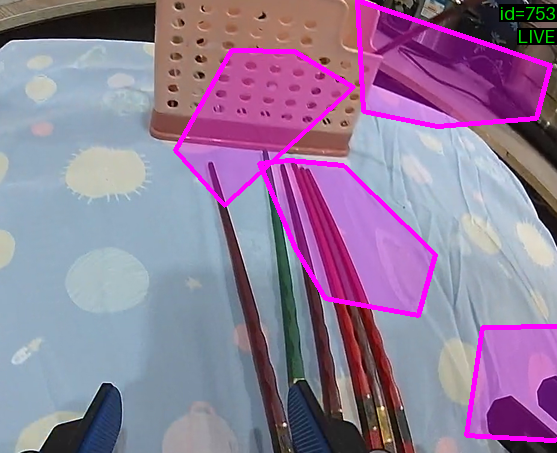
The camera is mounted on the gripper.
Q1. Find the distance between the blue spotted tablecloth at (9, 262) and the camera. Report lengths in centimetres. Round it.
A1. 17 cm.

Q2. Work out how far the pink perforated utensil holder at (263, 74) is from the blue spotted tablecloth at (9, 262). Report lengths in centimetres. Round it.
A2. 22 cm.

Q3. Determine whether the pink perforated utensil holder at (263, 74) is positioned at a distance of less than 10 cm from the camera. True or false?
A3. False.

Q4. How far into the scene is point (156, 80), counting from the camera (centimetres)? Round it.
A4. 27 cm.

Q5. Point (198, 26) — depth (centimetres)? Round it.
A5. 24 cm.

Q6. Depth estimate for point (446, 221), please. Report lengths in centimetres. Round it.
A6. 32 cm.

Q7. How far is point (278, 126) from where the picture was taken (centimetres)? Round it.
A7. 31 cm.

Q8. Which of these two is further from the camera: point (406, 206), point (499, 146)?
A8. Point (499, 146).

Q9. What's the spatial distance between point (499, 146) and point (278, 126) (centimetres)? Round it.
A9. 42 cm.

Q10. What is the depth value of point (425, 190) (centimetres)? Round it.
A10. 35 cm.

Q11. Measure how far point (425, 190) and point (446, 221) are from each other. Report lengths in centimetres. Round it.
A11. 4 cm.

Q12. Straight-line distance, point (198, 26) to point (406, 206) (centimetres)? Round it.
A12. 22 cm.

